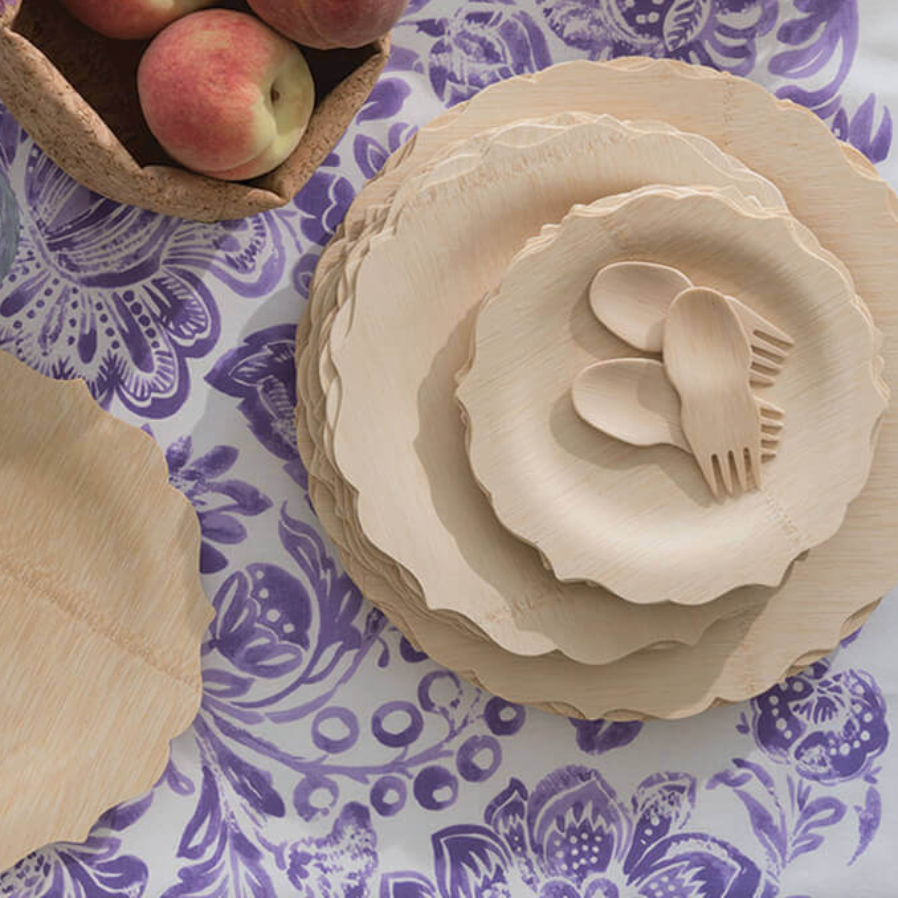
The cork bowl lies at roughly 78.0 cm from the camera.
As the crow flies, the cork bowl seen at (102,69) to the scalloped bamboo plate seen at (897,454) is 37.5 cm.
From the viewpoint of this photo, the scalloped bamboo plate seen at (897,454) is 82.5 cm away.
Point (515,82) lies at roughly 83.0 cm from the camera.
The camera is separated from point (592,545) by 78.6 cm.
